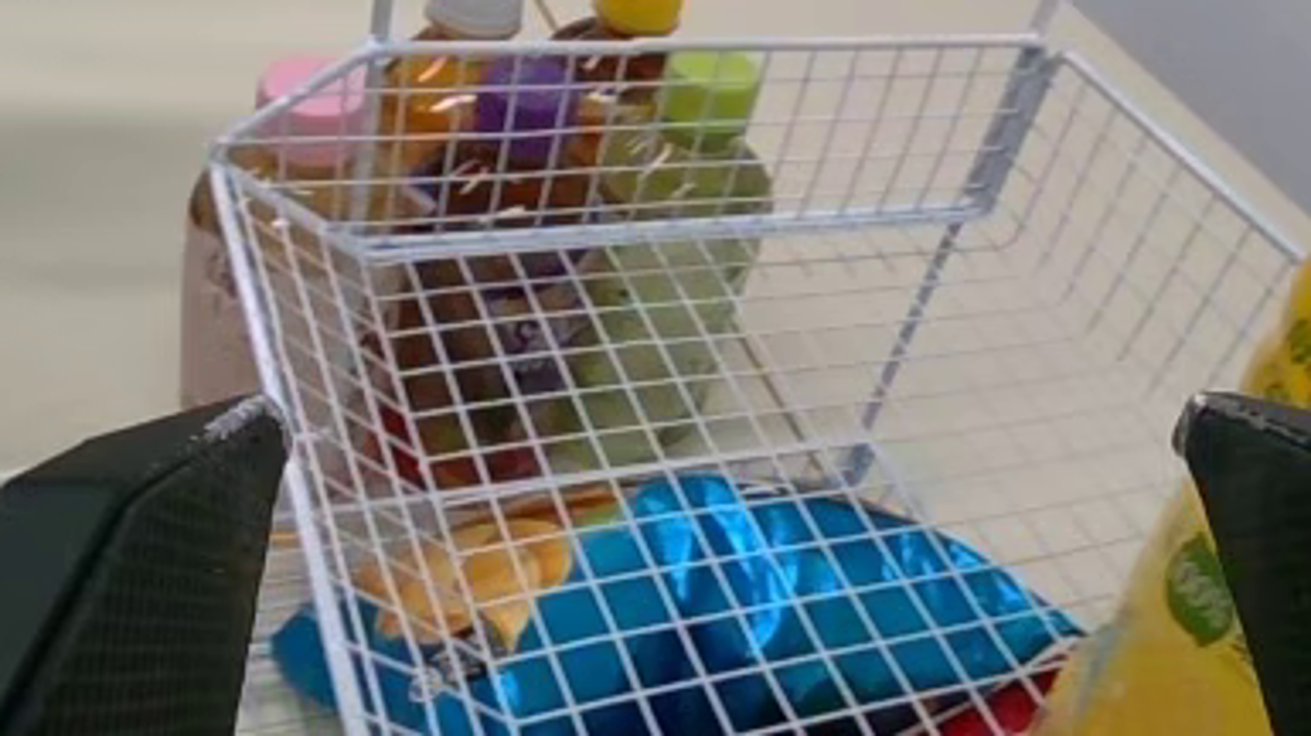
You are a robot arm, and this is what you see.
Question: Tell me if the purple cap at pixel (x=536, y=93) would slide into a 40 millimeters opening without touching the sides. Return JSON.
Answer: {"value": true}

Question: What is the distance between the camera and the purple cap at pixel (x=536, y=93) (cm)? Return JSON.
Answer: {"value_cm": 38.3}

